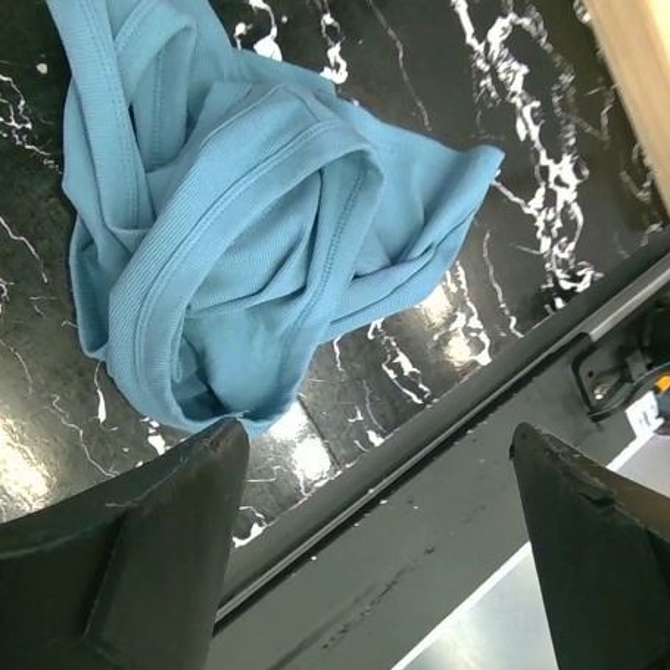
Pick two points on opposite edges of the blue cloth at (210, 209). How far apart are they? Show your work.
Actual size ~ 21.1 cm
Edges: (119, 386), (285, 64)
Size in pixels = sqrt((285 - 119)**2 + (386 - 64)**2) = 362 px
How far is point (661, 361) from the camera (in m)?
0.481
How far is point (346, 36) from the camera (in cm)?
36.1
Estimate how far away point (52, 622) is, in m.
0.063
